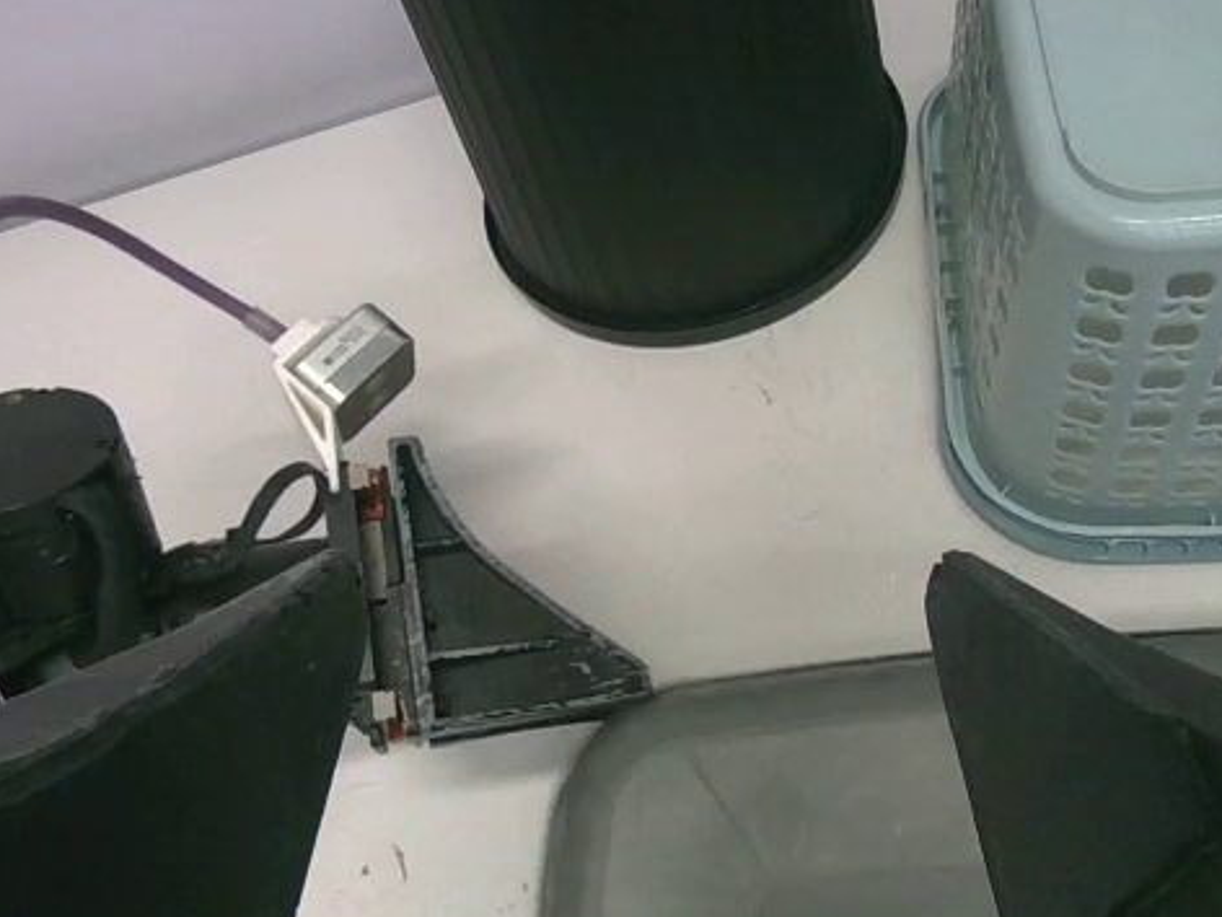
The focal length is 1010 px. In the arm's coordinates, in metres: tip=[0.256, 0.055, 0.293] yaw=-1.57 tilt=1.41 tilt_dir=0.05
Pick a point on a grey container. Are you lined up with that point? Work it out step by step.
Grey container: pixel (860, 866)
Where the gripper would land if it went straight down: (822, 853)
Gap right in the picture: about 0.014 m
Gap up in the picture: about -0.005 m
Picture right, in the arm's axes = (cos(yaw), sin(yaw)) = (cos(-1.57), sin(-1.57)) = (0.001, -1.000)
Picture up, in the arm's axes = (-sin(yaw), cos(yaw)) = (1.000, 0.001)
Move = gap right * picture right + gap up * picture up = 0.014 * (0.001, -1.000) + (-0.005) * (1.000, 0.001) = (-0.005, -0.014) m
Goal = tip + move = (0.256, 0.055) + (-0.005, -0.014) = (0.251, 0.041) m
Distance to move = sqrt((-0.005)^2 + (-0.014)^2) = 0.015 m
Lined up (within 0.02 m)? 0.015 < 0.02, so yes
